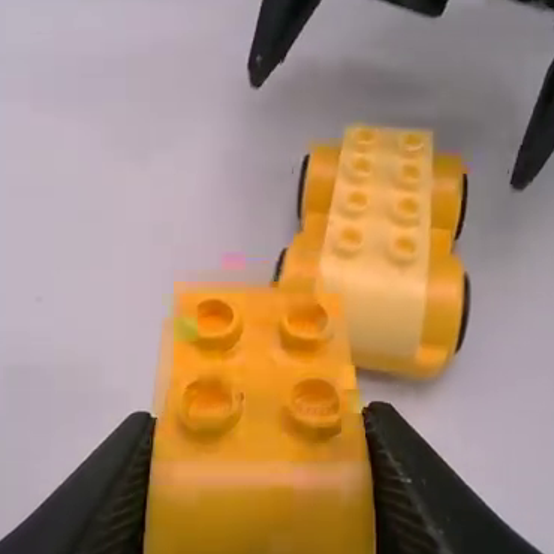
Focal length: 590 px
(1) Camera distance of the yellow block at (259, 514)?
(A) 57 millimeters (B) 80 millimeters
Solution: B
